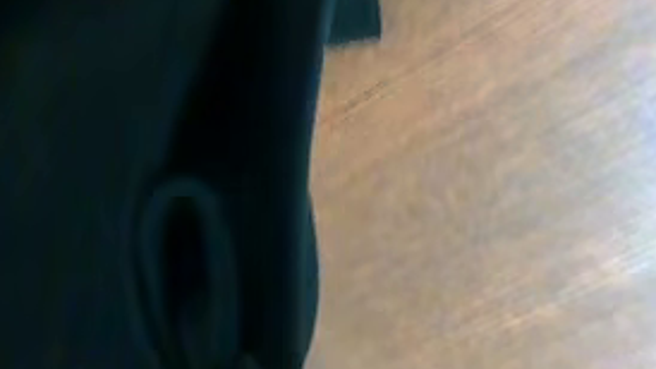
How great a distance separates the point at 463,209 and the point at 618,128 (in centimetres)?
6.2

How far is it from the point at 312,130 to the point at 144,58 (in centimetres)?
7.1

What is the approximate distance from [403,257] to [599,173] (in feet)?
0.258

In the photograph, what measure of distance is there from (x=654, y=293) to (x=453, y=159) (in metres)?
0.090

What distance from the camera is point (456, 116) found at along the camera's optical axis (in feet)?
0.985

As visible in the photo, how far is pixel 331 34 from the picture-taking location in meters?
0.294

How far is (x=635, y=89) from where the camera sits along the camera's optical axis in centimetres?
29.2

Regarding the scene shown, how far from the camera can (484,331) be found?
32.1cm

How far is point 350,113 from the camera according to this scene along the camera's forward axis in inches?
11.95

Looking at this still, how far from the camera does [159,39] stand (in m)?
0.282

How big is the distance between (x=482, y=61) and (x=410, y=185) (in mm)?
54

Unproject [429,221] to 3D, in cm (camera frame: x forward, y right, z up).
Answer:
(31.2, 3.8, -1.4)

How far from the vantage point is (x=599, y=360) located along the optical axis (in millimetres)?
320

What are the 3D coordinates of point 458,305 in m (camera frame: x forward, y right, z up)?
(0.320, 0.050, -0.048)

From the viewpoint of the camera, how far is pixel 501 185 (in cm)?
30.5

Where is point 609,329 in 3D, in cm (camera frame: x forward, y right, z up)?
(31.6, 10.6, -5.5)

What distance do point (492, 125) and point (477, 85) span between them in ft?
0.053

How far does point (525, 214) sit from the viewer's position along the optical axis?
307 mm
